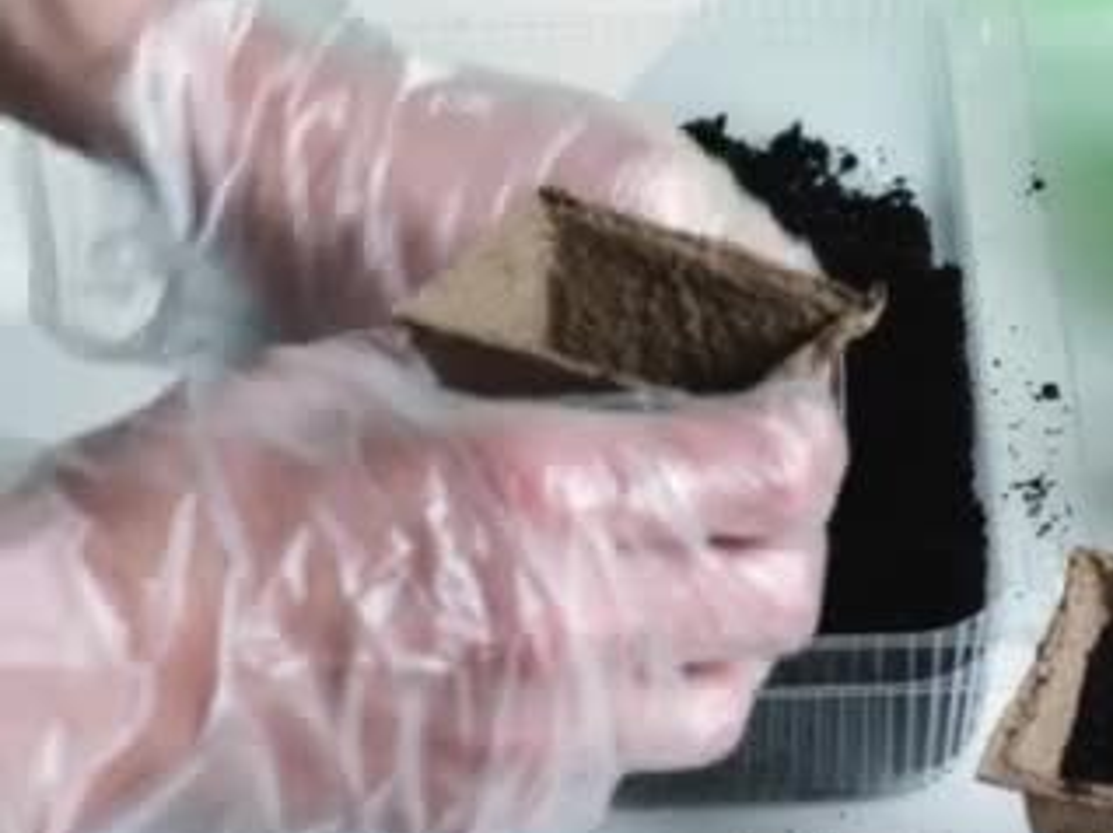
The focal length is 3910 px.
longest side of the square fiber pot near [621, 309] (meters) = 0.088
